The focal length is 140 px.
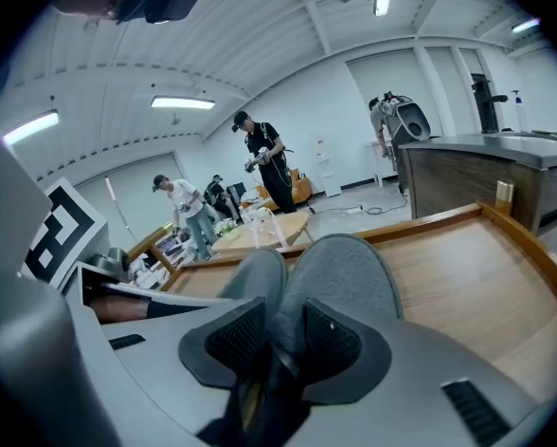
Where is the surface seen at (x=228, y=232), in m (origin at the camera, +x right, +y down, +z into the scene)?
(-0.426, 0.079, 1.194)

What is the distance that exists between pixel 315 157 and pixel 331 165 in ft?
1.101

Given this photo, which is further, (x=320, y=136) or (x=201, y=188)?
(x=201, y=188)

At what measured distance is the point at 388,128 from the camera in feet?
4.047

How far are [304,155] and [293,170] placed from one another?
399 mm

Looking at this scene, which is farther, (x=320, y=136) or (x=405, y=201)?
(x=320, y=136)

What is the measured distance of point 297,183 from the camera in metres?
2.711

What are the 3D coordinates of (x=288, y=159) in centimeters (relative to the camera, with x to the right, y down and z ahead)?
(20.9, -139.3, 300.0)

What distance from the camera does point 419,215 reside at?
1.216 ft

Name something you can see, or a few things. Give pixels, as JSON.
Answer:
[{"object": "dark counter", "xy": [487, 173]}]

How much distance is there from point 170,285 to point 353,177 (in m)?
3.092

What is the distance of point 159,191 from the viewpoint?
2739 millimetres

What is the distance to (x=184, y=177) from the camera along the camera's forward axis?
3.222 metres

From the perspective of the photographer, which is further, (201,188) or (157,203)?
(201,188)

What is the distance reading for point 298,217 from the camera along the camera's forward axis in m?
1.025

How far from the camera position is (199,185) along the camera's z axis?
11.274ft

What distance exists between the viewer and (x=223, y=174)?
12.698ft

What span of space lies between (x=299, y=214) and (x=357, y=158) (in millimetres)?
2227
